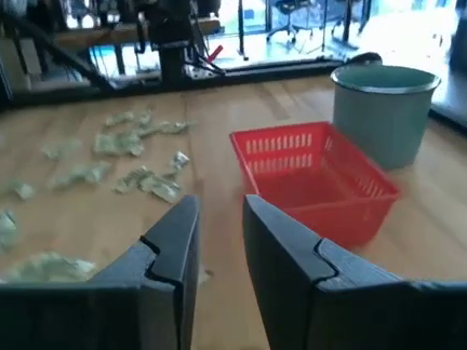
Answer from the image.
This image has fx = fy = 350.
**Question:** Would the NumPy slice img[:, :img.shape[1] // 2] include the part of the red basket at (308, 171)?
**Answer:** no

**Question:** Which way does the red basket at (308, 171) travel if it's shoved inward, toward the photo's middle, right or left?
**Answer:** left

